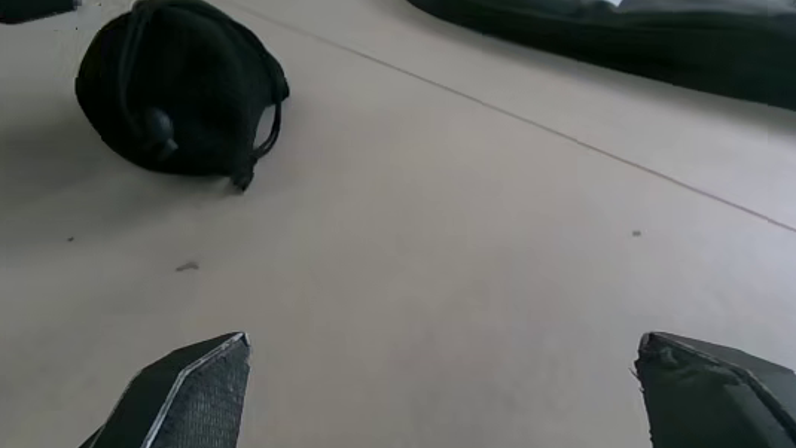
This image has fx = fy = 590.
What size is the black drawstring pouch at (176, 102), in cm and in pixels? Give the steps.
Real span ≈ 8.1 cm
Endpoints: (139, 164), (229, 18)
Span in pixels = sqrt((229 - 139)^2 + (164 - 18)^2) = 172 px
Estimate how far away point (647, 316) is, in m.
0.22
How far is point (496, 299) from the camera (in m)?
0.22
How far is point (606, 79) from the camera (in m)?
0.39
